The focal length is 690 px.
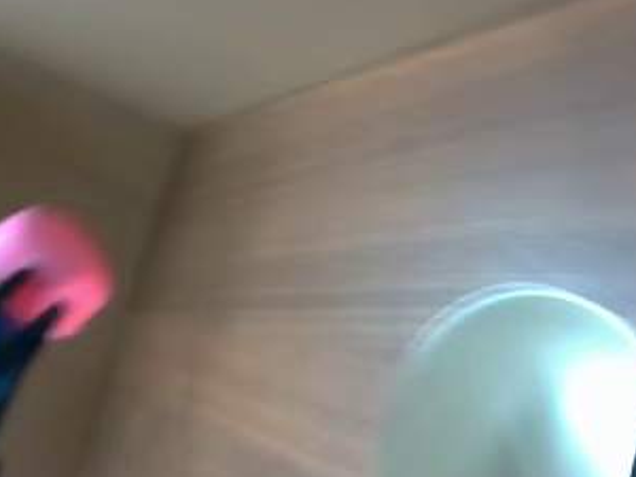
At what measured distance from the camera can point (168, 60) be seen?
31.31 inches

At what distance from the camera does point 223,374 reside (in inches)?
28.70

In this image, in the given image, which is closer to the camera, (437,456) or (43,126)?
(437,456)

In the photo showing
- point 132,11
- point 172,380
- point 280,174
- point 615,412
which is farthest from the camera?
point 172,380

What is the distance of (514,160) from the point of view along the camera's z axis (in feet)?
1.619

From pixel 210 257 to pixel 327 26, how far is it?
13.08 inches

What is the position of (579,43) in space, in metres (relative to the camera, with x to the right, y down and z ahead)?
(0.185, -0.138, 0.476)

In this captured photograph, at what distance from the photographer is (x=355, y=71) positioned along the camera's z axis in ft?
2.319

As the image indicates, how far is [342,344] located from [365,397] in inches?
2.22

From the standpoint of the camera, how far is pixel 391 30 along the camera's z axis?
61.3cm

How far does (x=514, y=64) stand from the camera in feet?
1.714

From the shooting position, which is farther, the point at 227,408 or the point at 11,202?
the point at 11,202

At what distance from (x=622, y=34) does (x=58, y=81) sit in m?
0.744

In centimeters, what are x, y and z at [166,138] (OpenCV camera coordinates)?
(-22.6, -14.9, 101.9)

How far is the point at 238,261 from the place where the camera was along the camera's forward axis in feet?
2.559

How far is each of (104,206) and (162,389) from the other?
0.288 m

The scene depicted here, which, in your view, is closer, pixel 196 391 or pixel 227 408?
pixel 227 408

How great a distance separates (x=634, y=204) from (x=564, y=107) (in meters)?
0.097

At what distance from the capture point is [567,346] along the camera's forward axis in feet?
1.114

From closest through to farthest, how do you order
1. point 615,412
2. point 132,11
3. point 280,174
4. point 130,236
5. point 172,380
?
point 615,412 → point 132,11 → point 280,174 → point 172,380 → point 130,236

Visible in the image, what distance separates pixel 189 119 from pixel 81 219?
204mm

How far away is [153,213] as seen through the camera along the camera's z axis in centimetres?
100.8

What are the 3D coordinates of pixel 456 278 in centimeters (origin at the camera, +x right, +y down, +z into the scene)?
(10.1, 2.9, 50.6)
